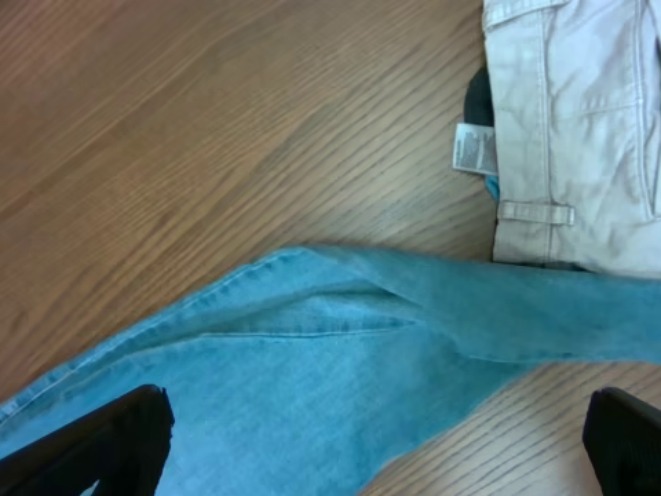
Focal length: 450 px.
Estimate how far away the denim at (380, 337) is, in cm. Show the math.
True span ≈ 19.1 cm
Opposite edges: (380, 249), (381, 466)
Apparent span = √((381 - 380)² + (466 - 249)²) = 217 px
Distance from the camera = focal length × true span / apparent span = 450 × 19.1 / 217 = 39.6 cm
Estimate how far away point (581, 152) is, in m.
0.286
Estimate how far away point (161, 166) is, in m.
0.407
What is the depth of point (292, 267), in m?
0.393
